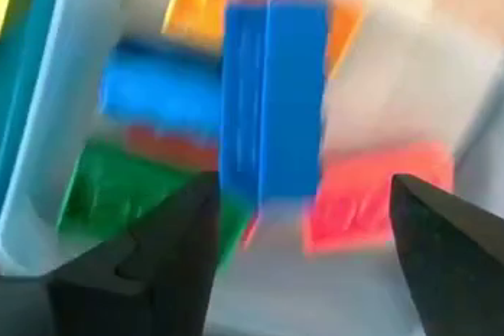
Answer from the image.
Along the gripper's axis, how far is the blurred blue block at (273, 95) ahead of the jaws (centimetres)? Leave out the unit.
2.4
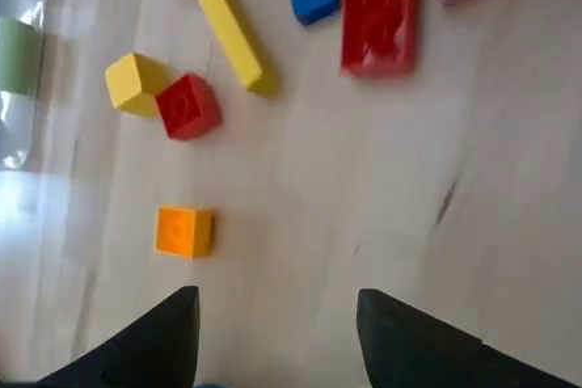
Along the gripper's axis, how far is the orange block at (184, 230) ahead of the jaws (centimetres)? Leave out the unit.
16.4
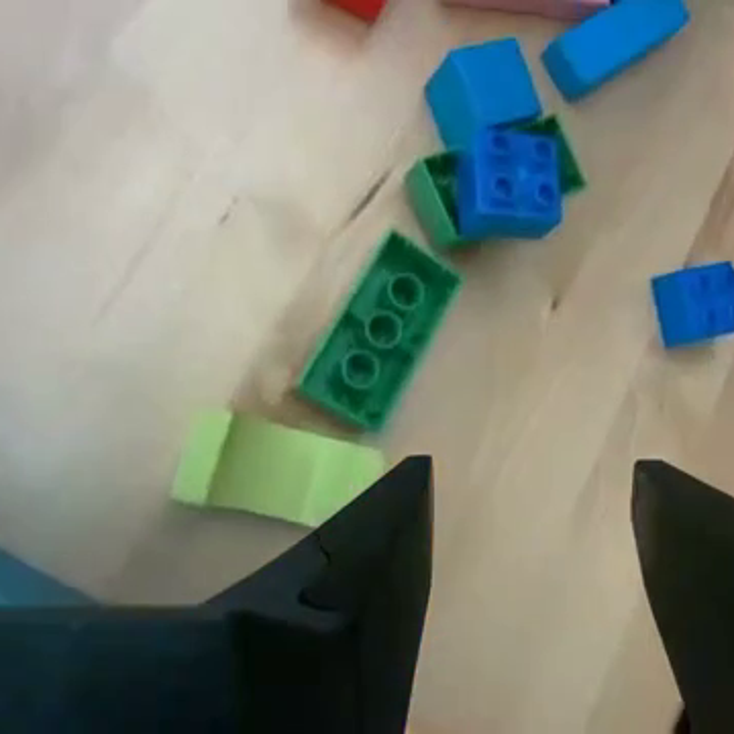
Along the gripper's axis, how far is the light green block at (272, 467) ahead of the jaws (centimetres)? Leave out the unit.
9.6
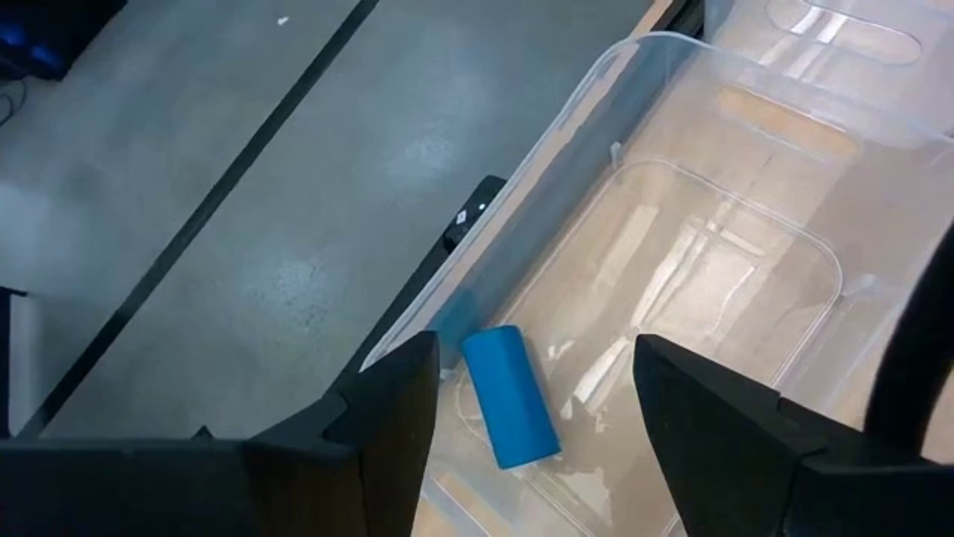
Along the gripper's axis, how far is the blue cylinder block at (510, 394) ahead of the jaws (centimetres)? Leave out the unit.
8.8
